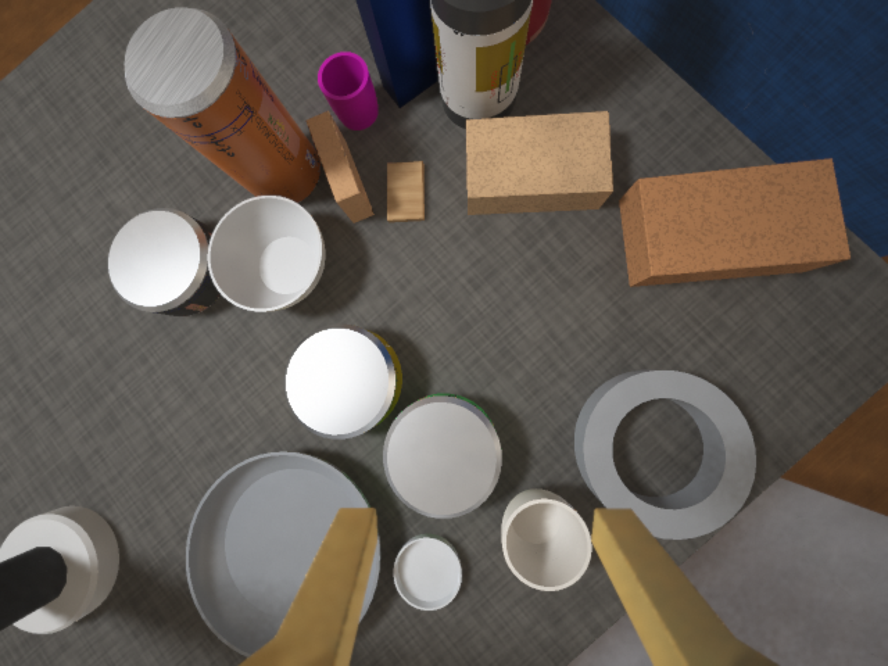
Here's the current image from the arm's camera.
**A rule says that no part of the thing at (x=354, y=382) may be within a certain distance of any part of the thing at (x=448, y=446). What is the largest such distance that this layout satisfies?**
~0.8 cm

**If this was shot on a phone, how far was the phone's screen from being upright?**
~83 degrees

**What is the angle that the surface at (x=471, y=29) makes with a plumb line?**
~0 degrees

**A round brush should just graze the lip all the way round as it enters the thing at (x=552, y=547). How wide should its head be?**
~5.1 cm

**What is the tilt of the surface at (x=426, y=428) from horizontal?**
~0 degrees

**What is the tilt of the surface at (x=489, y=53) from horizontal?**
~90 degrees

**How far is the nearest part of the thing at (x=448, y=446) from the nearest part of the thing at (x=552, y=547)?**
~1.5 cm

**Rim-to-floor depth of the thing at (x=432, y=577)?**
~0.7 cm

